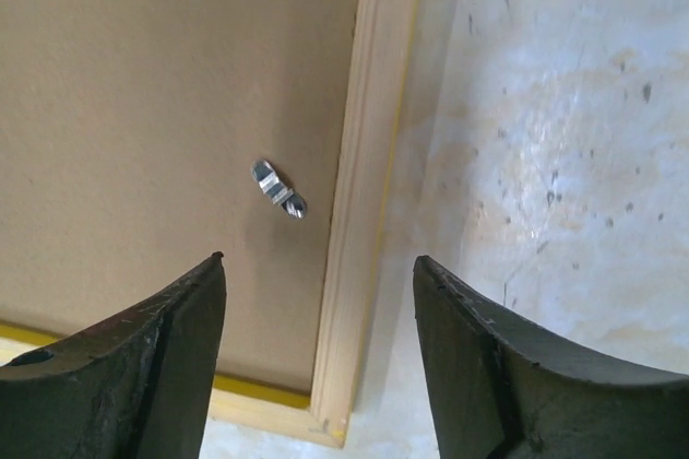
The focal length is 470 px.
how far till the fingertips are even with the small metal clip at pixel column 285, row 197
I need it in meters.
0.029

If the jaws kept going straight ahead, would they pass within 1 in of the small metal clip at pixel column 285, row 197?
yes

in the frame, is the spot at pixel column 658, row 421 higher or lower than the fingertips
lower

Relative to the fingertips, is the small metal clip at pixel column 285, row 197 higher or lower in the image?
higher

